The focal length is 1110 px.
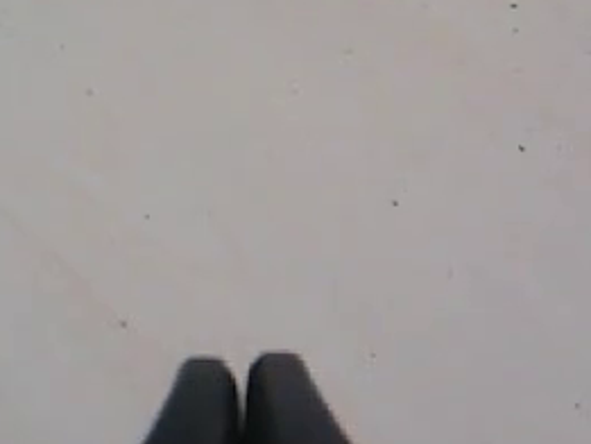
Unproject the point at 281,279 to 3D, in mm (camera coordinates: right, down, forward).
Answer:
(-4, 17, 341)

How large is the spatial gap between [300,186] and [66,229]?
0.243 feet

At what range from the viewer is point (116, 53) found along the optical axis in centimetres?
35.6

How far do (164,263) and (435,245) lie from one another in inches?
3.27

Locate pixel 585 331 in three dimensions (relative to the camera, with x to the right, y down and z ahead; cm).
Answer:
(8.4, 3.2, 33.3)

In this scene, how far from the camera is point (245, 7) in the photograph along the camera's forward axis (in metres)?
0.36

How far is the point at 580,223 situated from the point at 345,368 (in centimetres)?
8.3

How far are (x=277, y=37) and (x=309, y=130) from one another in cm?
3.3

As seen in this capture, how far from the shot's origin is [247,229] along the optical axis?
0.34 m

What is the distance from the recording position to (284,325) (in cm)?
33.8

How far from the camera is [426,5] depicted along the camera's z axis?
1.161ft

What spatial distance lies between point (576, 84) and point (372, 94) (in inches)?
2.45

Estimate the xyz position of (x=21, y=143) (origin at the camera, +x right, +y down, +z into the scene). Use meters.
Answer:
(-0.088, -0.025, 0.353)

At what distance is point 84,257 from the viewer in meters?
0.34

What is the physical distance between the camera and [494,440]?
0.33 m

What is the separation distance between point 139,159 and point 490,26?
4.66 inches

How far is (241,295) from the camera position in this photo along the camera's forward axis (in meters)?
0.34

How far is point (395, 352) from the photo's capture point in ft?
1.10
